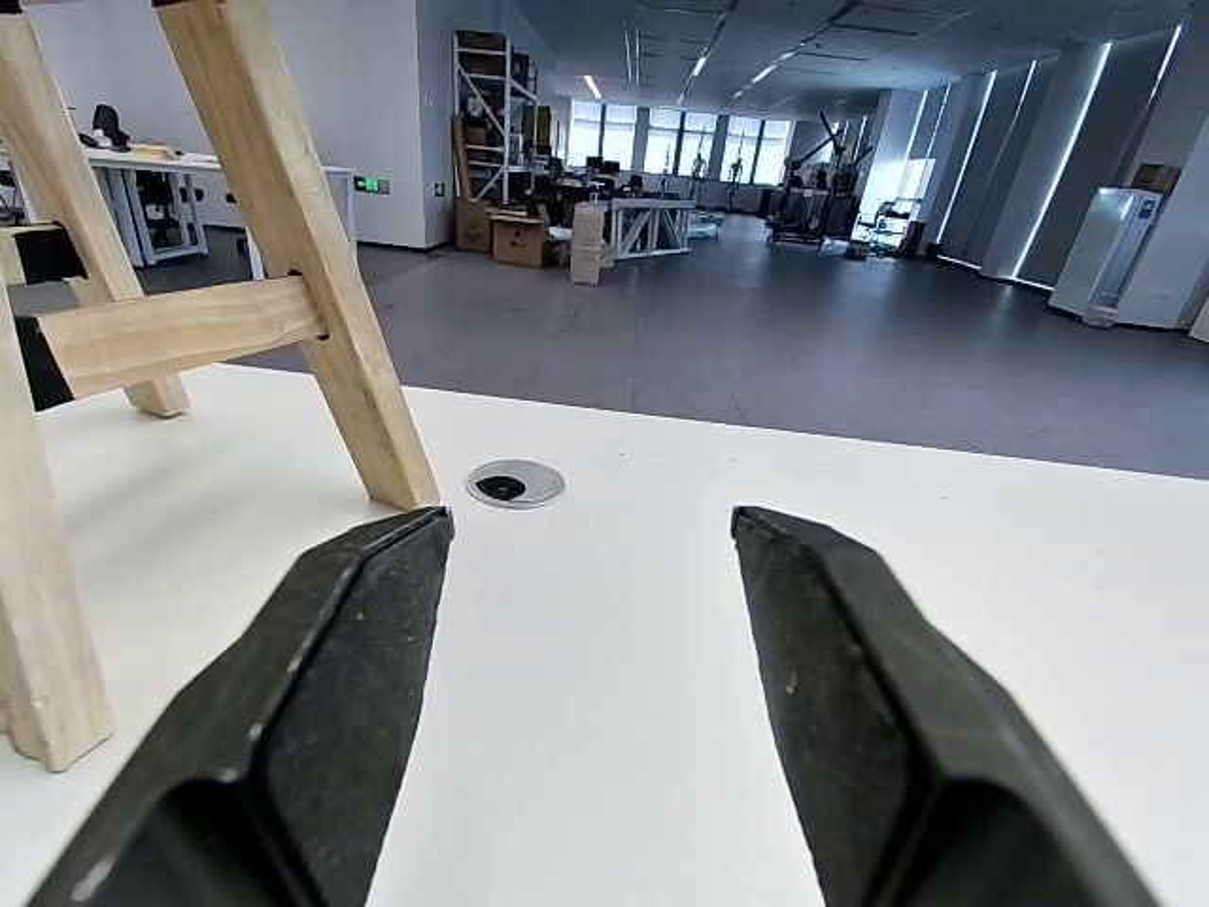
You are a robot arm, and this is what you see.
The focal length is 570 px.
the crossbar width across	0.025 m.
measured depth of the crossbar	0.195 m.
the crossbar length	0.095 m.
